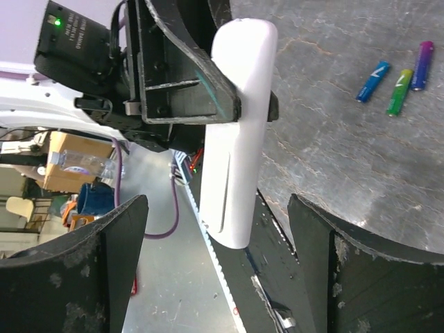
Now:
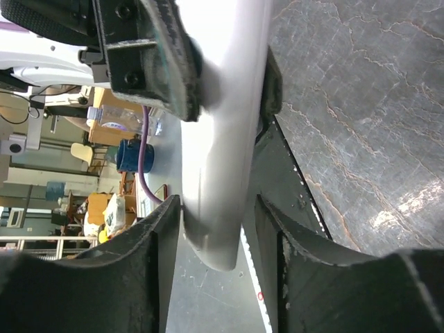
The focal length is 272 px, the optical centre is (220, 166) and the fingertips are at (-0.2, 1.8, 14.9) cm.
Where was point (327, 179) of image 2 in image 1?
[283, 197]
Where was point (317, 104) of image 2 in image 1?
[269, 140]
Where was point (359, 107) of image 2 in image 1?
[301, 140]
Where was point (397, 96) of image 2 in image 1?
[326, 130]
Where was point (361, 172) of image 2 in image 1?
[308, 188]
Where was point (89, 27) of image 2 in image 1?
[100, 80]
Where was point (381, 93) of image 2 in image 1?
[315, 129]
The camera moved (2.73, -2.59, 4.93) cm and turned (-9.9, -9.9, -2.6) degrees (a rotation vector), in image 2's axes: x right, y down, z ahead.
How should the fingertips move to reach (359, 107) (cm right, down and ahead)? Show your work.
Match in image 1: (301, 140)
Lens distortion: small
Without the rotation = (301, 140) rotated by (9.9, 9.9, 2.6) degrees = (362, 93)
Parallax in y = 93 - 107 = -14 px
Pixels from centre = 93 - 166 = -73 px
Depth = (focal length * move down - pixels from centre * move ahead) / parallax = (272 * (-2.59) - (-73) * 4.93) / (-14) = (-704.48 - (-359.89)) / (-14) = -344.59 / (-14) = 24.6 cm
Right of the camera = (x - centre x) * depth / focal length = (359 - 220) * 24.6 / 272 = 12.6 cm
Down from the camera = (y - centre y) * depth / focal length = (107 - 166) * 24.6 / 272 = -5.3 cm
Offset = (right, down, depth) - fingertips = (12.6, -5.3, 24.6) - (-0.2, 1.8, 14.9) = (12.8, -7.1, 9.7) cm
Between the fingers? no
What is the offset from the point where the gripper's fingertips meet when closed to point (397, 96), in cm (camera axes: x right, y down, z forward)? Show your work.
Match in image 1: (326, 130)
Lens distortion: small, but there's too little parallax to triangulate reliably
Depth ~ 22.2 cm
Right of the camera ~ 14.6 cm
Down from the camera ~ -5.9 cm
Offset = (right, down, depth) - fingertips = (14.6, -5.9, 22.2) - (-0.2, 1.8, 14.9) = (14.8, -7.7, 7.3) cm
Between the fingers? no
